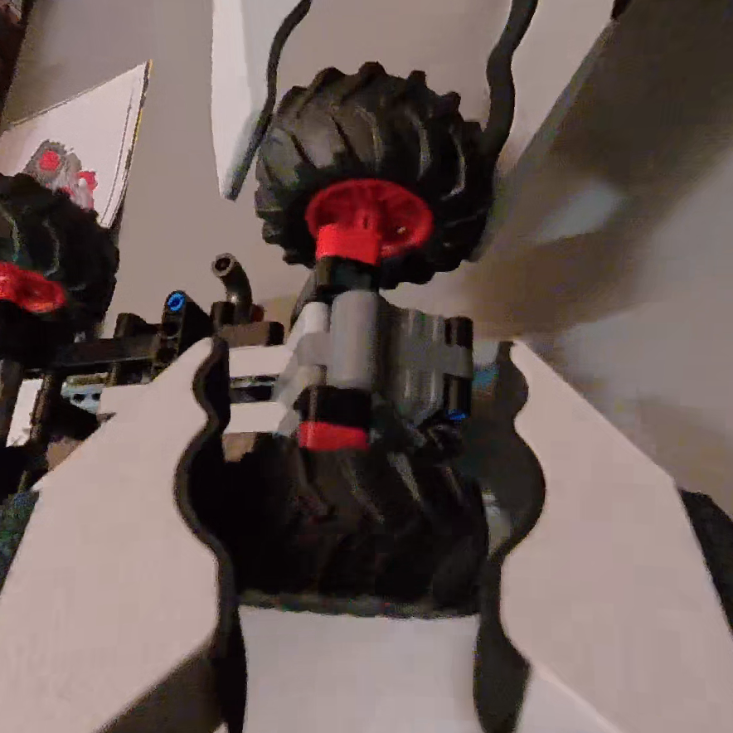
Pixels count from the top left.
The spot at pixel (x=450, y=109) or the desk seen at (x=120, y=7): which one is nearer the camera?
spot at pixel (x=450, y=109)
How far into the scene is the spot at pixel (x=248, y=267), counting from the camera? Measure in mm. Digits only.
296
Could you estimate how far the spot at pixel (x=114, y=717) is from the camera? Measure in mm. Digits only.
61
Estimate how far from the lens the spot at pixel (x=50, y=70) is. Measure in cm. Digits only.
45.6
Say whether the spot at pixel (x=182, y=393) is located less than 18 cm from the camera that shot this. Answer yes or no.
yes
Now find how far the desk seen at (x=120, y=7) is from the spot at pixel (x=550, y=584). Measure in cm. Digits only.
47.9
